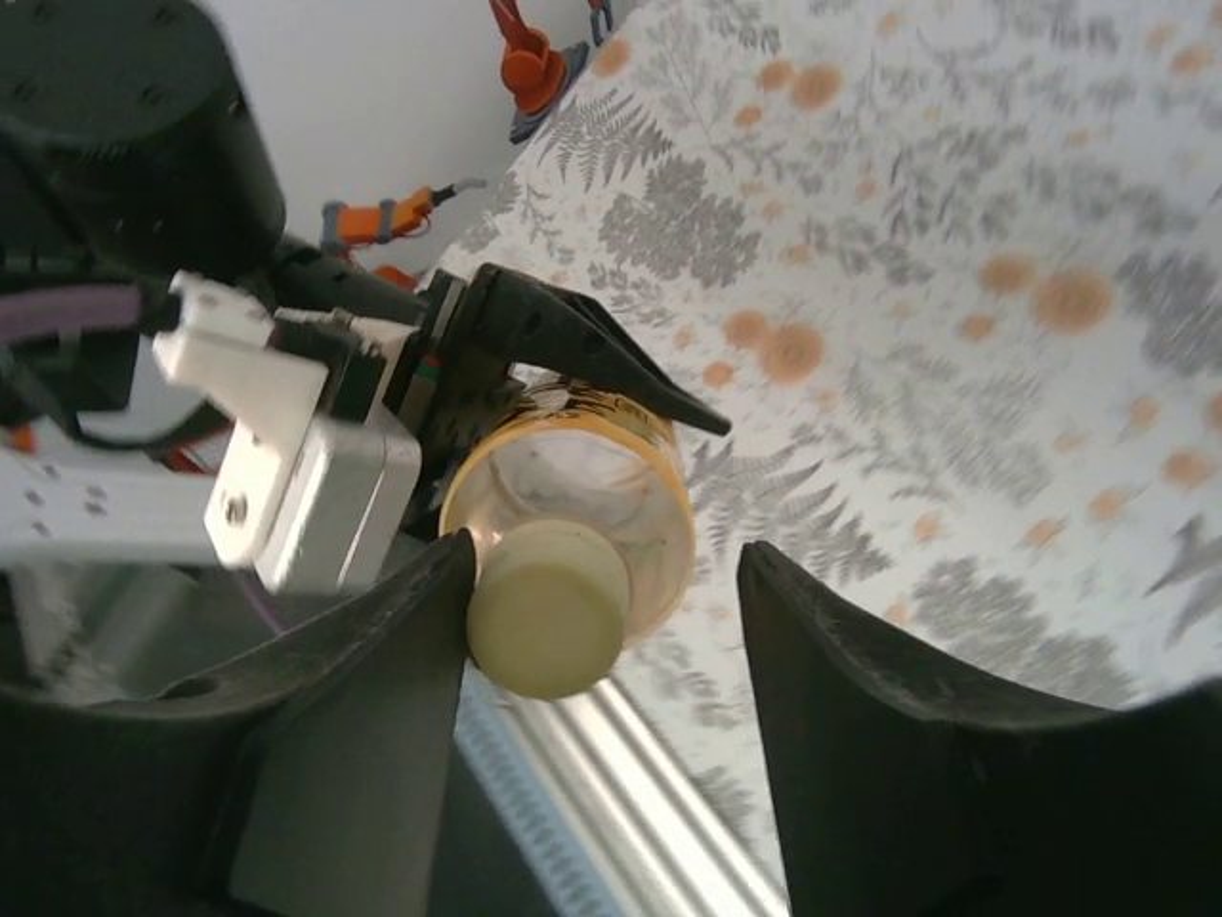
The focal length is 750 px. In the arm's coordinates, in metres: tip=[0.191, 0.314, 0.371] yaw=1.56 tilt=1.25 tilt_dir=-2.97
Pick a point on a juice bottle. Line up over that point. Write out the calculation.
Juice bottle: at (608, 480)
Going straight down, the gripper lands at: (605, 552)
Gap right in the image ≈ -0.009 m
Gap up in the image ≈ 0.021 m
Image right, in the arm's axes = (cos(yaw), sin(yaw)) = (cos(1.56), sin(1.56)) = (0.011, 1.000)
Image up, in the arm's axes = (-sin(yaw), cos(yaw)) = (-1.000, 0.011)
Move = gap right · image right + gap up · image up = -0.009 · (0.011, 1.000) + 0.021 · (-1.000, 0.011) = (-0.021, -0.009) m
Goal = tip + move = (0.191, 0.314) + (-0.021, -0.009) = (0.170, 0.305) m
Length of the move = √((-0.021)² + (-0.009)²) = 0.023 m
Lined up before the move (within 0.02 m)? 0.023 ≥ 0.02, so no
